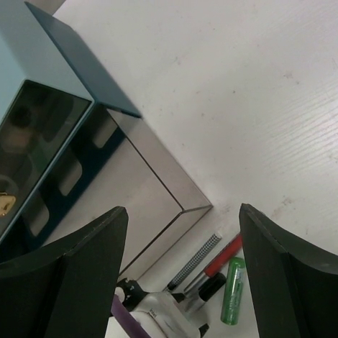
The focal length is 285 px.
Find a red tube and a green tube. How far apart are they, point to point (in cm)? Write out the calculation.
Red tube: at (223, 255), depth ≈ 30.7 cm
Green tube: at (232, 291), depth ≈ 29.6 cm
Gap across the image ≈ 3.6 cm
Depth gap = 30.7 − 29.6 = 1.1 cm
Total distance = √(gap across the image² + depth gap²) = √(3.6² + 1.1²) = 3.8 cm
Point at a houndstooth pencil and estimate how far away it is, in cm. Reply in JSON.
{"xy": [195, 262], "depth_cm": 33.1}
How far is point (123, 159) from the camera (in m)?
0.400
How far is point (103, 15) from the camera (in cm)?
43.9
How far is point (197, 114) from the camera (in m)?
0.345
